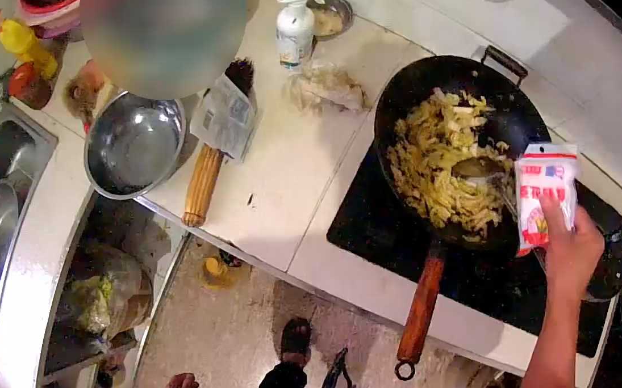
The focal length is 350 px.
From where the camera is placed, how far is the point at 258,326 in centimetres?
139.4

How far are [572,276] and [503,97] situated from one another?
1.407 ft

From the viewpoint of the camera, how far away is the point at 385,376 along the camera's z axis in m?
1.323

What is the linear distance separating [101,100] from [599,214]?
1.367 meters

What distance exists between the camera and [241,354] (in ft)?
4.480

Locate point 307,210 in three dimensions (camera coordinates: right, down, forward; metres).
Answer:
(-0.007, 0.030, 0.655)

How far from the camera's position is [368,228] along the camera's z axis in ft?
1.955

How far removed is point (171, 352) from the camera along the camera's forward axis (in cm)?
132.6

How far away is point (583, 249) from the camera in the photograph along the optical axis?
29.6 centimetres

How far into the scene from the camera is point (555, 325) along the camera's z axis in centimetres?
30.0

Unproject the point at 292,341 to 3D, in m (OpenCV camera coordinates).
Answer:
(-0.096, 0.602, 1.356)

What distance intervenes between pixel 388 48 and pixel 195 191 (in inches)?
20.26

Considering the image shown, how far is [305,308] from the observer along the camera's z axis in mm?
1356

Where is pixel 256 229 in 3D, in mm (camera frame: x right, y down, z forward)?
(-103, 63, 643)

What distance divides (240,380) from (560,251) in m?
1.388

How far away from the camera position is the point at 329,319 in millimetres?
1356
